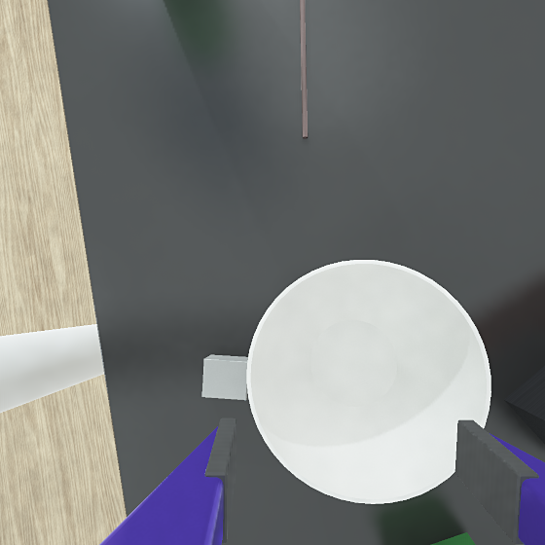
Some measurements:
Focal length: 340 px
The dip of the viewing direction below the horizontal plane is 83 deg.
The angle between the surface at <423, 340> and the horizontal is 41 deg.
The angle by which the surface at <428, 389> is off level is 41 deg.
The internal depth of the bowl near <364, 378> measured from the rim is 0.04 m.
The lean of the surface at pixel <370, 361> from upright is 90 deg.
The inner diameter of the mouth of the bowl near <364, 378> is 0.12 m.
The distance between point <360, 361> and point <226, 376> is 0.08 m.
